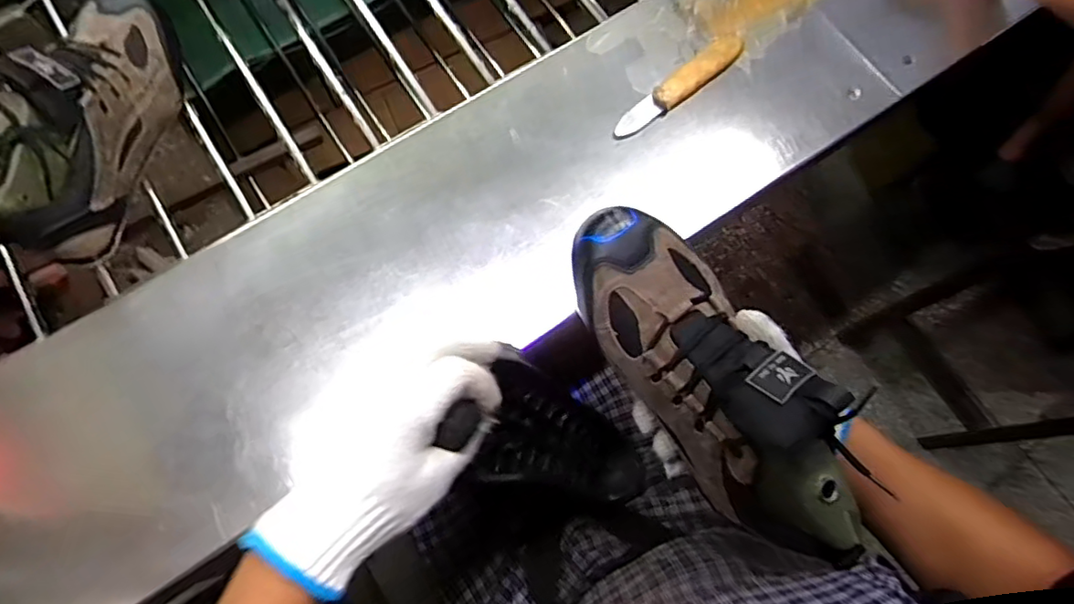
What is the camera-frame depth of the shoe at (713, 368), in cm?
40.4
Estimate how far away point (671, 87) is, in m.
0.582
